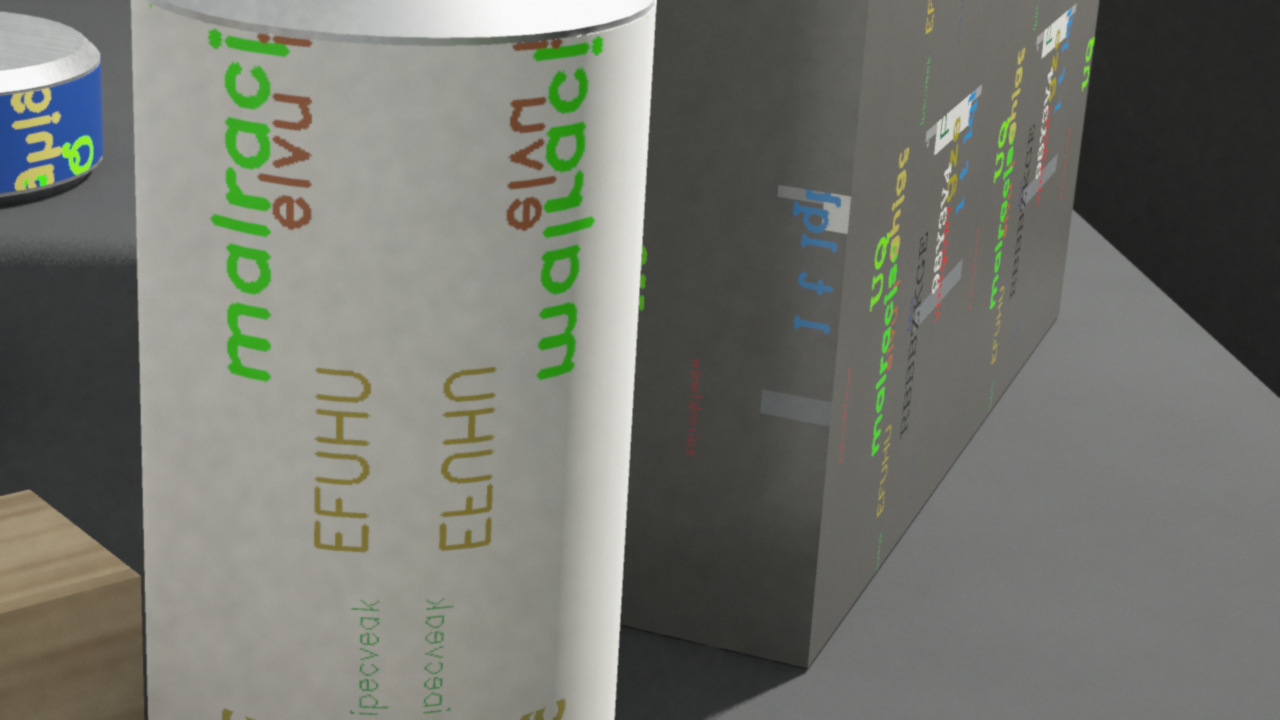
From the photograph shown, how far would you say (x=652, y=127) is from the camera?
350mm

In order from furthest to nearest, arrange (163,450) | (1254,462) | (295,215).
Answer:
(1254,462), (163,450), (295,215)

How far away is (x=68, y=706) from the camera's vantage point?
1.084 feet

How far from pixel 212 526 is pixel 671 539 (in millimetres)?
104

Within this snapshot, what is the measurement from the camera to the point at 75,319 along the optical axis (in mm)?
504

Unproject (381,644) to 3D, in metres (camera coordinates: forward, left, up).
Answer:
(0.285, 0.032, -0.036)

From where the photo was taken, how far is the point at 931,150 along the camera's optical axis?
1.265 ft

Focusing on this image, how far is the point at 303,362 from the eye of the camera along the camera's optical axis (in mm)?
273

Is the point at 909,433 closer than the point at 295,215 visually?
No

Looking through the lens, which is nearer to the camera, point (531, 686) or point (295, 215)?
point (295, 215)

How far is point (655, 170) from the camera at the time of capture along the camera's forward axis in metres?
0.352

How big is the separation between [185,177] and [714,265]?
0.104 m

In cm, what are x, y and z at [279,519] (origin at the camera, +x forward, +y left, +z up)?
(28.1, 4.5, -2.0)

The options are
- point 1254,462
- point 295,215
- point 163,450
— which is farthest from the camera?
point 1254,462

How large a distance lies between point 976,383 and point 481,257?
0.210 m

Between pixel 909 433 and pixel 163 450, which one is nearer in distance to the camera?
pixel 163 450

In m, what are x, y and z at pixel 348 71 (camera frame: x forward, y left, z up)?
(0.259, 0.033, 0.033)

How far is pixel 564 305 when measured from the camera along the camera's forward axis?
28.0cm

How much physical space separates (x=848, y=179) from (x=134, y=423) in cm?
17.6

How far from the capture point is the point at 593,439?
29.2 cm

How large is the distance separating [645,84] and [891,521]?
145 mm

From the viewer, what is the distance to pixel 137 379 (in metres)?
0.473

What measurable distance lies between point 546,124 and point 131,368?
23.2 centimetres
